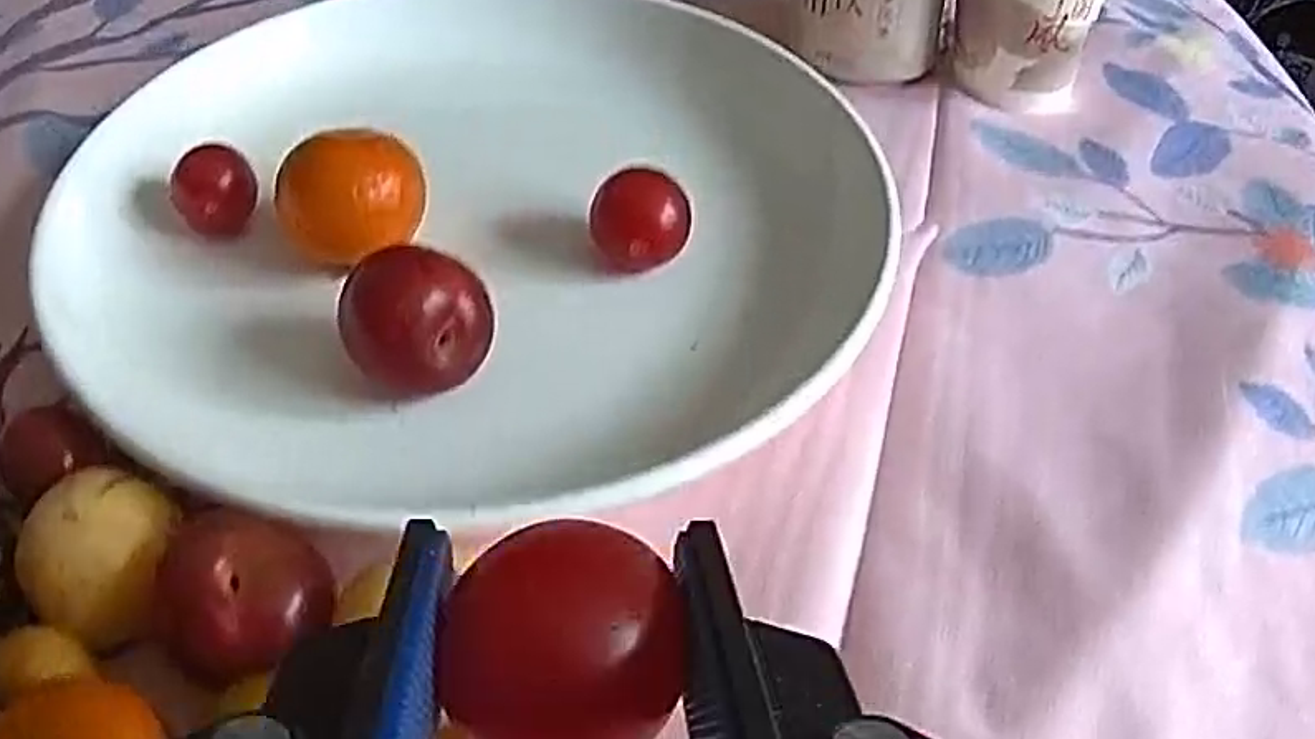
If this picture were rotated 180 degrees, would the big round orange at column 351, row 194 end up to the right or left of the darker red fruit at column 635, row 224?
right
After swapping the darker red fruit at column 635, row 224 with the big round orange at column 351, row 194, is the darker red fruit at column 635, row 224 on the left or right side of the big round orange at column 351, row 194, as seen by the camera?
left
